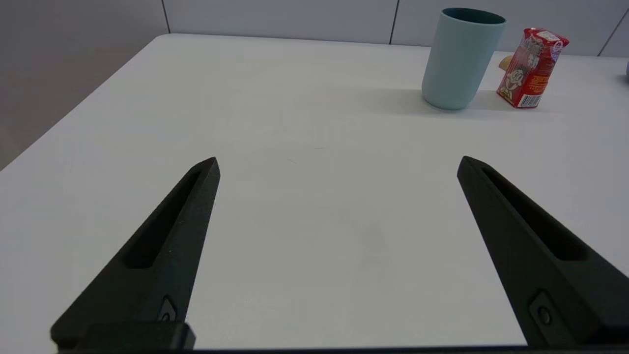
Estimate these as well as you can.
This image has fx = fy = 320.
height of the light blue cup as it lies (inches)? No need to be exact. 4 in
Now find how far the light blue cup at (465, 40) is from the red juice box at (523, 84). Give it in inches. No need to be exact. 5 in
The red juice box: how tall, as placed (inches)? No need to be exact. 3 in
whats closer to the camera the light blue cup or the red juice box the light blue cup
